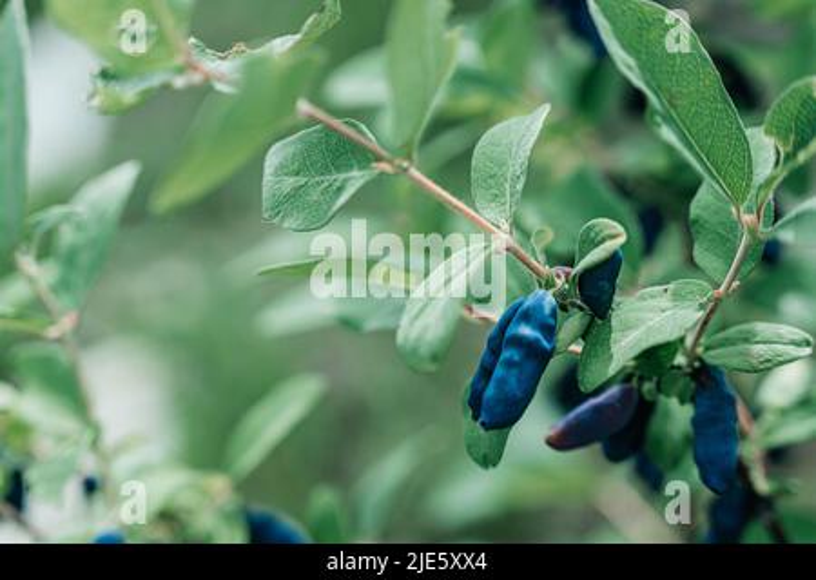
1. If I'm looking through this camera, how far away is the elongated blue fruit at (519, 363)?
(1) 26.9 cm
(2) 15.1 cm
1
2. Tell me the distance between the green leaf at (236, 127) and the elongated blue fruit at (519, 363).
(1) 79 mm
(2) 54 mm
2
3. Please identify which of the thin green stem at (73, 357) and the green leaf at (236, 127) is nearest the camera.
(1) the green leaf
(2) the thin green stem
1
